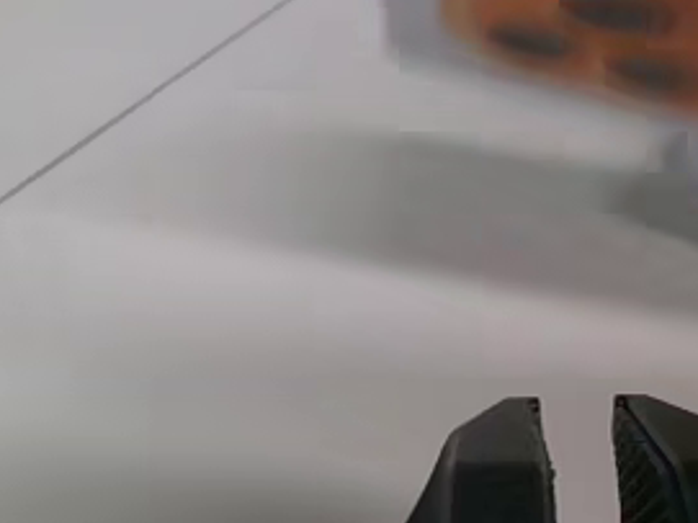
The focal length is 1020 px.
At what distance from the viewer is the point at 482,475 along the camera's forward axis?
7.6cm

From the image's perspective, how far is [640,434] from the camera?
8.2cm

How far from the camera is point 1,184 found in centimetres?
27.2

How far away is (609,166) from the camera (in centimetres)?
25.0

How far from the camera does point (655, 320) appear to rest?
0.693 ft

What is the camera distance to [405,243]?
236 millimetres

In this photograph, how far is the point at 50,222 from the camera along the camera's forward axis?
0.257 meters

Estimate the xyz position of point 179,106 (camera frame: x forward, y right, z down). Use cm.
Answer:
(29.1, -4.5, -4.2)

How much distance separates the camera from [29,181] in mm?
272

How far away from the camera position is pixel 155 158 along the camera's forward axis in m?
0.273
